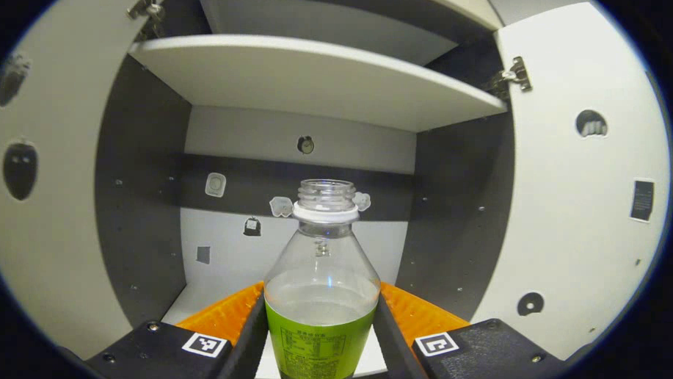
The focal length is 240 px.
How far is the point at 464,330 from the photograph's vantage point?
0.229 feet

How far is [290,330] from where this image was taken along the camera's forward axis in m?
0.100

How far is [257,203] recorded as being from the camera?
0.426 m

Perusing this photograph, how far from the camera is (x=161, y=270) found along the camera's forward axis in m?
0.285

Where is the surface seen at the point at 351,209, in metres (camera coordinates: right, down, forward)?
(0.008, 0.011, 0.116)

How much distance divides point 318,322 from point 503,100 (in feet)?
1.203

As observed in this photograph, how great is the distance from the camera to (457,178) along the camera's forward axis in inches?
14.62

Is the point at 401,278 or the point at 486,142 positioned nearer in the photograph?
the point at 486,142

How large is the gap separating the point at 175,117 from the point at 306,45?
0.879ft

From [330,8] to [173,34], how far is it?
23.5 cm

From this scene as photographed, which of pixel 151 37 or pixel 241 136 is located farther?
pixel 241 136

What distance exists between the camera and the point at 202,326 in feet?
0.251

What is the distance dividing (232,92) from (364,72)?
0.684ft

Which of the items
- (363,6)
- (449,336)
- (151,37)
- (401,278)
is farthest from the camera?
(401,278)

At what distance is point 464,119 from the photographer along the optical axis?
0.342 m

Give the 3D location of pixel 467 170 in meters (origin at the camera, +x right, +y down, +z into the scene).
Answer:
(0.219, -0.033, 0.345)

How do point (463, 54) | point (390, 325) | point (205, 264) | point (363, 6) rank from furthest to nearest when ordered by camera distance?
point (205, 264)
point (463, 54)
point (363, 6)
point (390, 325)

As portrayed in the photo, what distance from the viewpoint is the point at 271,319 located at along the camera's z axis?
0.107m

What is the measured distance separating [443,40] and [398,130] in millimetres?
251

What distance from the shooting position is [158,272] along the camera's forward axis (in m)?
0.270

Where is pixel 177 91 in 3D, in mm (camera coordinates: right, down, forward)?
(-252, -176, 280)

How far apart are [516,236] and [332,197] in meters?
0.269

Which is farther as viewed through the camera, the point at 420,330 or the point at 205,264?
the point at 205,264
